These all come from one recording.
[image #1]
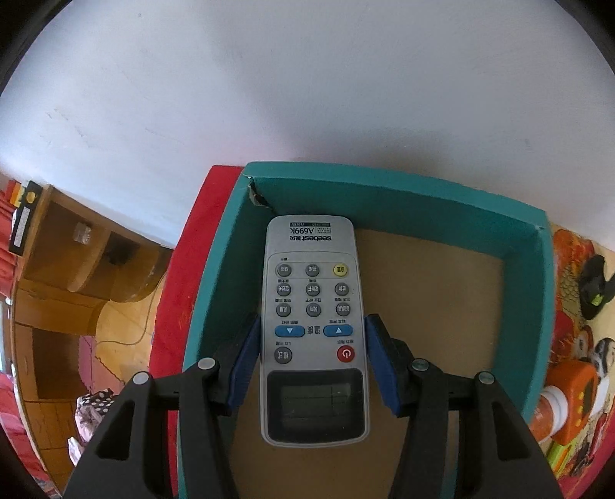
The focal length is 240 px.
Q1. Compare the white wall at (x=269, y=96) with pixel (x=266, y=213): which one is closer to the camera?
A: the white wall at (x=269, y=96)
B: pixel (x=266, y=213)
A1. A

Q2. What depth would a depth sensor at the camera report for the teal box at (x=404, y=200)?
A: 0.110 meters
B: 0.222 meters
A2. A

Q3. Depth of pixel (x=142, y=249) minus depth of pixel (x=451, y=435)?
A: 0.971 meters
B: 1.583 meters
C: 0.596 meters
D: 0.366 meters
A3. A

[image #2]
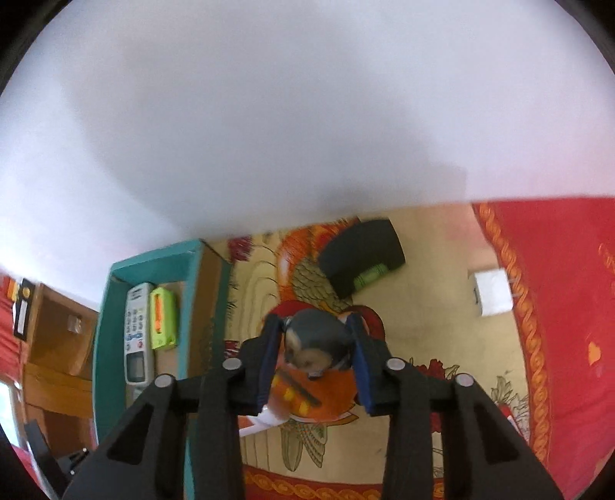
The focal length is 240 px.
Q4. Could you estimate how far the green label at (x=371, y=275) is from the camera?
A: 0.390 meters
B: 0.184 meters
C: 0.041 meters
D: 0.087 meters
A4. B

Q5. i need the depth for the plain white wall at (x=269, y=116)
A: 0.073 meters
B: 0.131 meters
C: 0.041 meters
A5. B

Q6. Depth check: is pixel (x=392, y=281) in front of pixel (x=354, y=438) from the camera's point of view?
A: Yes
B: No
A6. B

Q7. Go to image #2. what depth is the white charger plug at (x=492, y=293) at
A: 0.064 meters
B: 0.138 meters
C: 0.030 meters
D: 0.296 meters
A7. B

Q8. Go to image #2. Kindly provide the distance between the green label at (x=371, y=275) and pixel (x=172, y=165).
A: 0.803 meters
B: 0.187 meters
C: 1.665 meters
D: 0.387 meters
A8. B

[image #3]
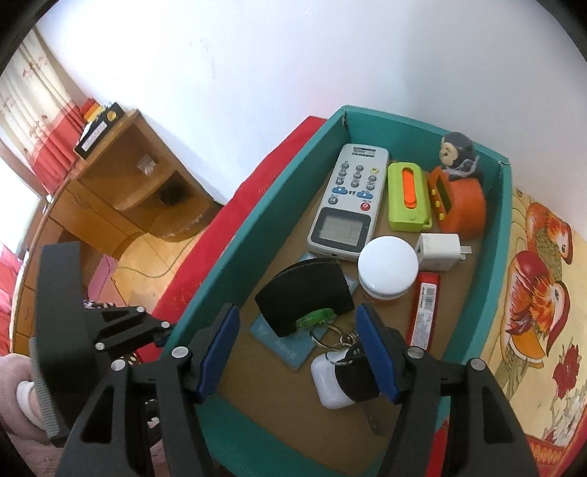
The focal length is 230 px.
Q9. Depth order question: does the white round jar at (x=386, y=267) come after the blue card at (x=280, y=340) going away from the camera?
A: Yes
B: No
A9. B

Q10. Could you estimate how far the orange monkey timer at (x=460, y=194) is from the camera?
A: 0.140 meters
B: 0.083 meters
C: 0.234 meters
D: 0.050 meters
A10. A

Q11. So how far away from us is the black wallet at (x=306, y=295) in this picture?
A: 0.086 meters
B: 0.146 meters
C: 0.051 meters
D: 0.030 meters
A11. B

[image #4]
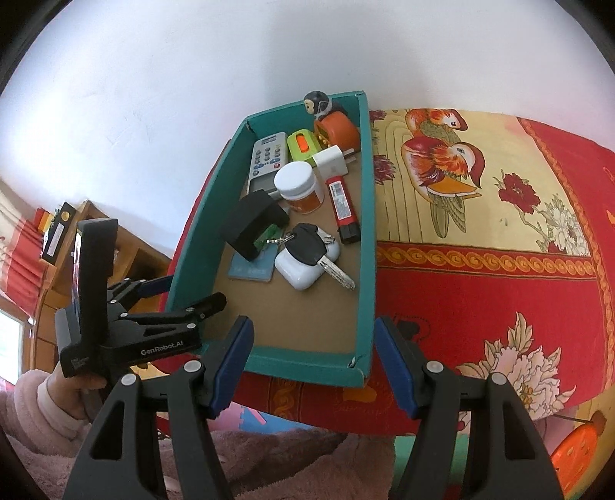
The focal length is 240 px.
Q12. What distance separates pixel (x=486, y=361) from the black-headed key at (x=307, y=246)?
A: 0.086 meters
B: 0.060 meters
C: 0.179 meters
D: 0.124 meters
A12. C

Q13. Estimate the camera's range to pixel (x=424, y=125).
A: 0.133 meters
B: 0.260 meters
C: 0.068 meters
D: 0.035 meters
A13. B

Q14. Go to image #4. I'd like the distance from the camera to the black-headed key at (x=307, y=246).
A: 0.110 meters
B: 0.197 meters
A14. B

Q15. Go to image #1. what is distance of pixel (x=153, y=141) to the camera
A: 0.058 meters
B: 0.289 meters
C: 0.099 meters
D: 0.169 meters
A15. D

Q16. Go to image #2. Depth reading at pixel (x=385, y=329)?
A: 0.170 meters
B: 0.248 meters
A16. A

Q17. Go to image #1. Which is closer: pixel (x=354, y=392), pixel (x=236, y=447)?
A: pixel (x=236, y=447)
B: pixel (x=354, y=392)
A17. B

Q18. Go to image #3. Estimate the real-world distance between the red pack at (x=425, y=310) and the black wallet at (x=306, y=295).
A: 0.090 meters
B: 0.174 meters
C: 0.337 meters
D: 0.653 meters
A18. A

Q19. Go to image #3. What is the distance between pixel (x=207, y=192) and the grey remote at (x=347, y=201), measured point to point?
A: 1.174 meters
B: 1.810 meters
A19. A

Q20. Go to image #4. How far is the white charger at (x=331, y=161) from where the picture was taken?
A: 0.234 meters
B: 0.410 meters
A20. A

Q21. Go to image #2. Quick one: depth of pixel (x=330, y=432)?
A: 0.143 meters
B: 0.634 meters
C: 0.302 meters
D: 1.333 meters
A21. A

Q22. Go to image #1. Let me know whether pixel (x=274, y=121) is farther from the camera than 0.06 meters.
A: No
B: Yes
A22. B

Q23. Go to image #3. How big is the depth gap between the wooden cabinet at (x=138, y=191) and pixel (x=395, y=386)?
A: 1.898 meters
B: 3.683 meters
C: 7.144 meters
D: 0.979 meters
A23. D

